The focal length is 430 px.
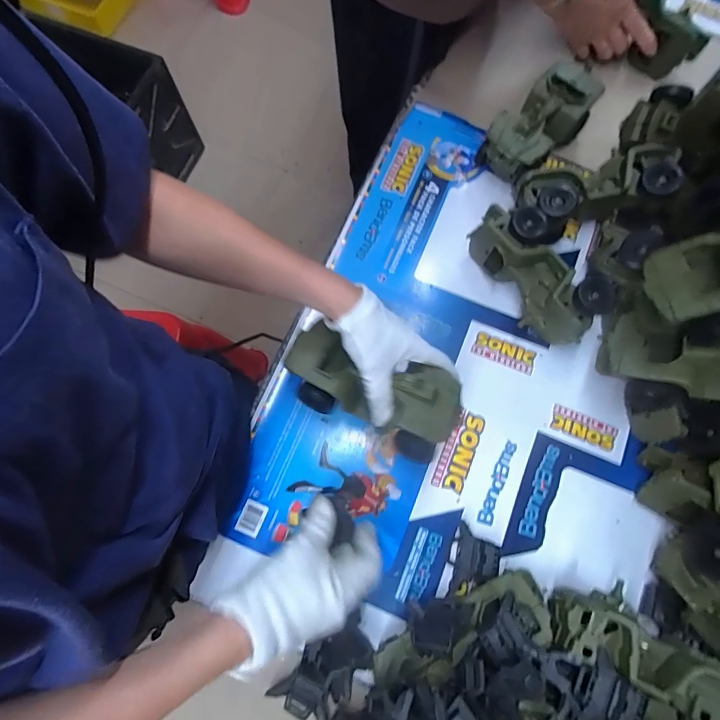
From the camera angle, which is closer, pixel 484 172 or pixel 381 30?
pixel 484 172

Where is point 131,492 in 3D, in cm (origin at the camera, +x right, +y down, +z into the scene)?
(-15.8, 9.2, 29.5)

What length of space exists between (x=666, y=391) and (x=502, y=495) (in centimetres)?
20.2

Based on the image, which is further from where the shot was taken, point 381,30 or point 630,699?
point 381,30

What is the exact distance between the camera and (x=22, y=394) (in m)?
0.176

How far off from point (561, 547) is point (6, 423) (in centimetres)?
51.6

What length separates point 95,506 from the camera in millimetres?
262

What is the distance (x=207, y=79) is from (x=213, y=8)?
23.9cm

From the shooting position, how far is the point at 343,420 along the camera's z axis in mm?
522

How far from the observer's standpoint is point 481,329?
546 mm

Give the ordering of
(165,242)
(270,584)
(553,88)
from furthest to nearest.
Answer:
(553,88) → (165,242) → (270,584)

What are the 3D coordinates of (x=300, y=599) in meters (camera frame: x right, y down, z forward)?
(-0.046, 0.186, 0.332)

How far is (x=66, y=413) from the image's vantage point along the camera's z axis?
0.666ft

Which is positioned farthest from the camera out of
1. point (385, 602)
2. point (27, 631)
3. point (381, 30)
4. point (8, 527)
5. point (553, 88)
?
point (381, 30)

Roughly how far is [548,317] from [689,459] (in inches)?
8.28

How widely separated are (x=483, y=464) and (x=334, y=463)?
0.176m

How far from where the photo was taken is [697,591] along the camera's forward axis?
41.2cm

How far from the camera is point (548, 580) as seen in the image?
1.545ft

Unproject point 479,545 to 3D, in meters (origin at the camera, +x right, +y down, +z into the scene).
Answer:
(0.132, 0.206, 0.472)

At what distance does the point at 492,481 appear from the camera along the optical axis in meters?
0.501

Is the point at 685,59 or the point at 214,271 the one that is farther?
the point at 685,59

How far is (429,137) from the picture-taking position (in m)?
0.625

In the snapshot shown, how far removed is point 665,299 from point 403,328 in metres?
0.231
